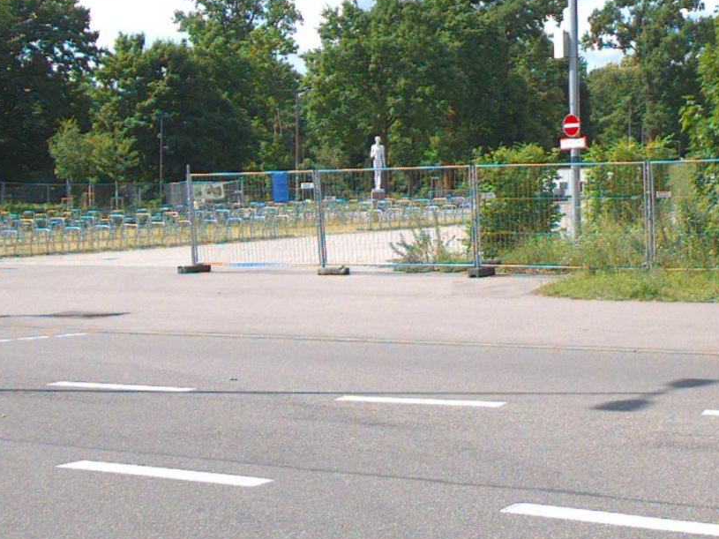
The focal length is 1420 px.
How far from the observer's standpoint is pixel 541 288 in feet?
75.9

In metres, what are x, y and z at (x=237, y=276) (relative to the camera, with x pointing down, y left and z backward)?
(0.13, 2.41, -28.65)

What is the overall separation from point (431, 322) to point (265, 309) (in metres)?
3.79

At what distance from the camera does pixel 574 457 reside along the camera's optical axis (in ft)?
29.2

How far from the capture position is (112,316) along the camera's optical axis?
21907 mm

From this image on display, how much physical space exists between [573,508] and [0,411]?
5618 mm

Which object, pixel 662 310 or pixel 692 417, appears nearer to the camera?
pixel 692 417

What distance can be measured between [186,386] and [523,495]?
19.2ft

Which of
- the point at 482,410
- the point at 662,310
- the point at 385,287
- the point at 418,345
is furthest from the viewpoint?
the point at 385,287

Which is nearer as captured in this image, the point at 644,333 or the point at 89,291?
the point at 644,333

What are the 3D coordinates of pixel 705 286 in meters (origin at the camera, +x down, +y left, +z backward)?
(0.26, -5.38, -21.94)

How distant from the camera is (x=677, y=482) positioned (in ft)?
26.1

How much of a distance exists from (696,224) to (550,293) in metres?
4.67

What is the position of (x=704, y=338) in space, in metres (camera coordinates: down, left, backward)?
(0.76, -3.98, -16.30)

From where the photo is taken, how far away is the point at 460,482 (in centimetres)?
807

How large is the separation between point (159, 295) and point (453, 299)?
19.2 ft

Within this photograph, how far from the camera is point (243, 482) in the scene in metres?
8.18

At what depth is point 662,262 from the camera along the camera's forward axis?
79.8 feet

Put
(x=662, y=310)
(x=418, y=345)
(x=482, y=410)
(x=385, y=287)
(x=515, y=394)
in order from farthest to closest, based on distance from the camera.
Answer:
(x=385, y=287), (x=662, y=310), (x=418, y=345), (x=515, y=394), (x=482, y=410)

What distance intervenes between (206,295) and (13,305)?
325 centimetres

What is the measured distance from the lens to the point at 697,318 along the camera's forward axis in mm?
18118

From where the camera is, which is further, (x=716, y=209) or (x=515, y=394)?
(x=716, y=209)

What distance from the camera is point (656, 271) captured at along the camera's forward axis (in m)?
21.8
